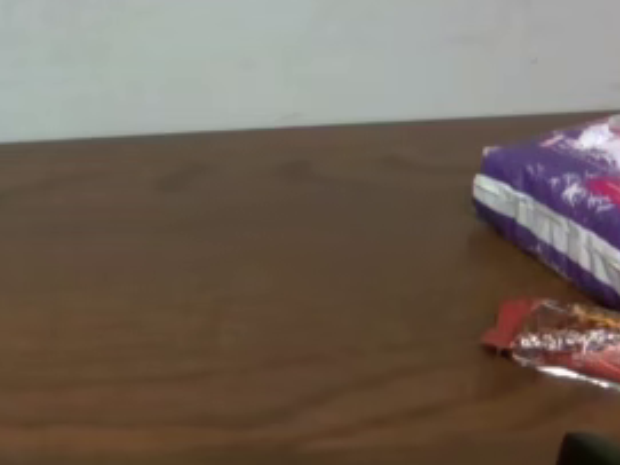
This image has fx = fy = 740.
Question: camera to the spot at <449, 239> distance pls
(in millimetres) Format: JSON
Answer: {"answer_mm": 479}

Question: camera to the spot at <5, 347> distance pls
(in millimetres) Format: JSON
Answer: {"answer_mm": 365}

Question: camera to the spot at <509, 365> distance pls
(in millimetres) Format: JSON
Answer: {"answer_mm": 381}

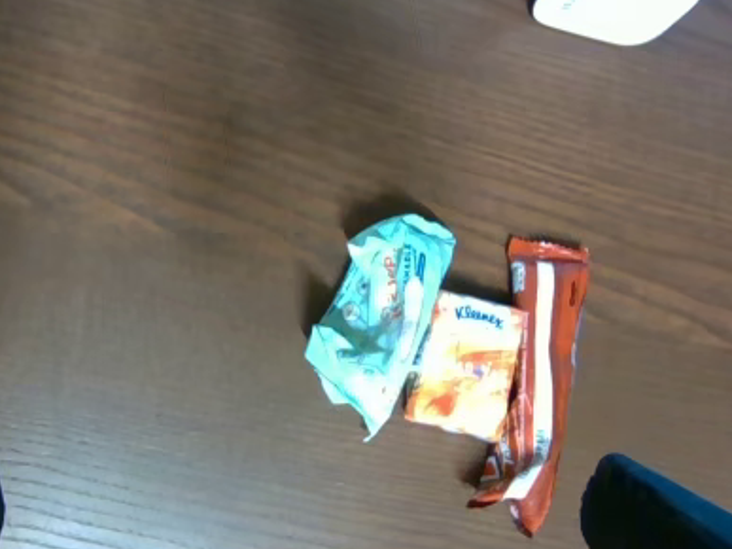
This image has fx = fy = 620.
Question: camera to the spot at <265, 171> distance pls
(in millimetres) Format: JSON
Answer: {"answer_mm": 350}

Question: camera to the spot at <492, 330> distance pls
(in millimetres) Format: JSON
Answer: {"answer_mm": 345}

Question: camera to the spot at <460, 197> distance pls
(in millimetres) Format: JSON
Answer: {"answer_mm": 384}

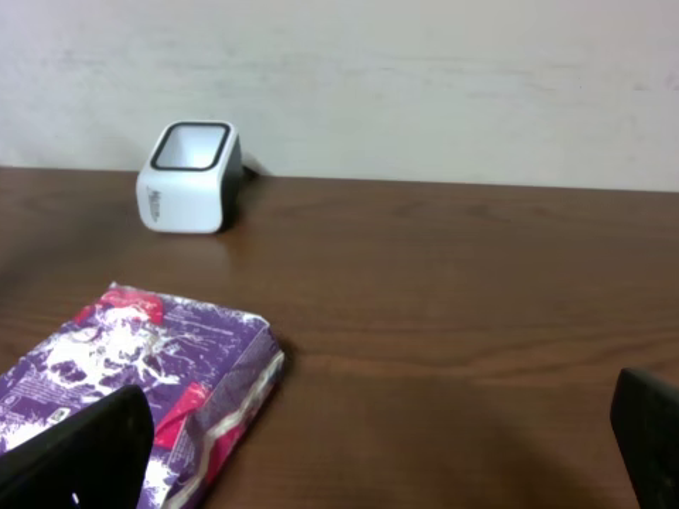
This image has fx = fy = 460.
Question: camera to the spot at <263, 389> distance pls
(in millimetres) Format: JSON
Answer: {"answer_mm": 291}

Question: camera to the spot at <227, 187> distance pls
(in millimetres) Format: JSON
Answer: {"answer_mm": 498}

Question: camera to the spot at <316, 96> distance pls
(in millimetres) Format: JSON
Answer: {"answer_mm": 566}

